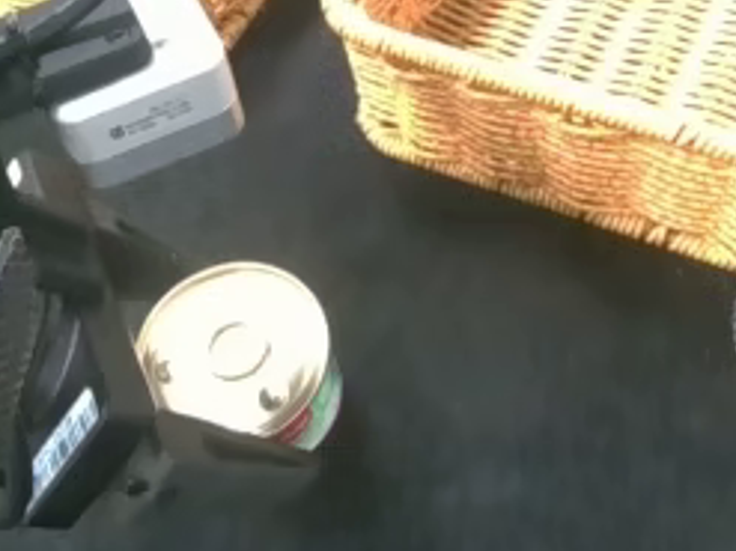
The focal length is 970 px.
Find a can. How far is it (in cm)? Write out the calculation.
Location: (236, 338)
Edges: (148, 315), (339, 376)
Size in pixels = sqrt((339 - 148)^2 + (376 - 315)^2) = 201 px
Real size ≈ 6.8 cm
Depth = focal length * real size / size in pixels = 970 * 6.8 / 201 = 32.8 cm
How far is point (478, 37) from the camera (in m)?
0.393
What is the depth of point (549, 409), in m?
0.320
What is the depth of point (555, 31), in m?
0.383
